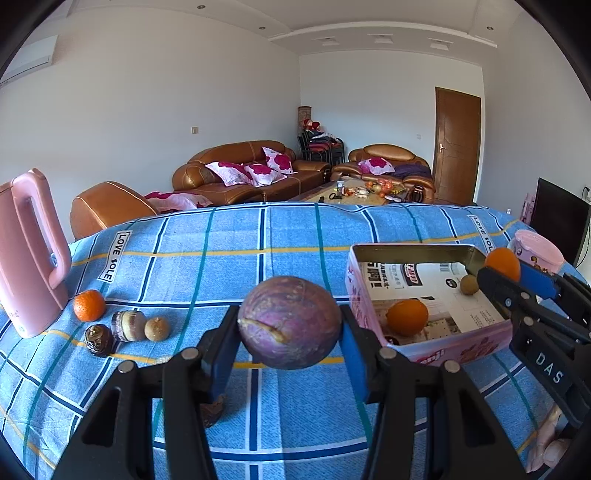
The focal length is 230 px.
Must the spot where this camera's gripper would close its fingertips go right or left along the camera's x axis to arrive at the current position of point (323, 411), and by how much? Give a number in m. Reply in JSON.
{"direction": "right", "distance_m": 0.025}

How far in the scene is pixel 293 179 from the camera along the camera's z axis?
8.631ft

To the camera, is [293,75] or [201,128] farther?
[293,75]

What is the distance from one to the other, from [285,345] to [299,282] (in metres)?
0.029

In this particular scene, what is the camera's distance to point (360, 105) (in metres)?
3.366

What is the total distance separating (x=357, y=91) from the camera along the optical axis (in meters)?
3.264

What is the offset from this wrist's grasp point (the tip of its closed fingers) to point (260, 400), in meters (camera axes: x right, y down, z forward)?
(-0.021, 0.076, 0.012)

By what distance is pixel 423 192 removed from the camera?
2644mm

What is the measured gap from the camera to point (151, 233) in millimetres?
302

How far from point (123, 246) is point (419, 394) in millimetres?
388

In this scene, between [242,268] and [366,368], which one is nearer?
[366,368]

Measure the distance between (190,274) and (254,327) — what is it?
0.697 ft

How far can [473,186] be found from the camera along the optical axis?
297.9 cm

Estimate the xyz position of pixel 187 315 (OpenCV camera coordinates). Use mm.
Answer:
(-111, 69, 223)

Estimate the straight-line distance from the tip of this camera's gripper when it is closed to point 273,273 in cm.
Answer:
15.1

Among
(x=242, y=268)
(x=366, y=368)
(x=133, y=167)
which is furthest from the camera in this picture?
(x=133, y=167)

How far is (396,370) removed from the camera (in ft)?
0.218

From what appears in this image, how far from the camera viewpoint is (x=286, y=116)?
3576 mm

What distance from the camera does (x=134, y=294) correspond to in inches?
9.63

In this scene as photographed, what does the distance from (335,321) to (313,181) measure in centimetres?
302.0

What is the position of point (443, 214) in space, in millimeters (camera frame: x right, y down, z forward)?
(268, -66, 323)

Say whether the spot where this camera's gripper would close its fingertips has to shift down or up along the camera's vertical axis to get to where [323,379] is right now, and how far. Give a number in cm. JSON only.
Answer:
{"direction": "down", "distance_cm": 6.6}

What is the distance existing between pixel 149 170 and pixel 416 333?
2527 millimetres

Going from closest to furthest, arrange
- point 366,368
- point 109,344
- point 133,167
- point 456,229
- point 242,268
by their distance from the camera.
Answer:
point 366,368, point 109,344, point 242,268, point 456,229, point 133,167

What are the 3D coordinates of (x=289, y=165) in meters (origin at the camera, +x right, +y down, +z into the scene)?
(0.012, -1.217, 3.001)

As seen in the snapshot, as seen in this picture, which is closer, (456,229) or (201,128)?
(456,229)

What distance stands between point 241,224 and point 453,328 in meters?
0.300
